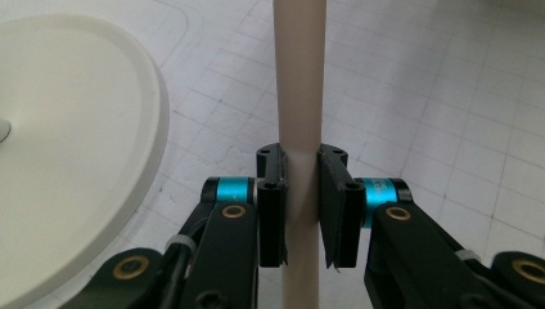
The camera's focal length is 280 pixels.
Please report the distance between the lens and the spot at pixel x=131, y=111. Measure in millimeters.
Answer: I'd say 173 millimeters.
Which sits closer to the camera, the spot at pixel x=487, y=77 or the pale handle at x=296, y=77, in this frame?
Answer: Looks like the pale handle at x=296, y=77.
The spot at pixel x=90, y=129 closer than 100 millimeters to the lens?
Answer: No
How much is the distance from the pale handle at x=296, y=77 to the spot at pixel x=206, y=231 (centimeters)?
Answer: Best guess: 5.1 centimeters.
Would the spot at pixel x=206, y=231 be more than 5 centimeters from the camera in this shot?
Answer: Yes
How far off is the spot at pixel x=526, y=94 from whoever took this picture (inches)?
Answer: 6.6 inches, roughly.
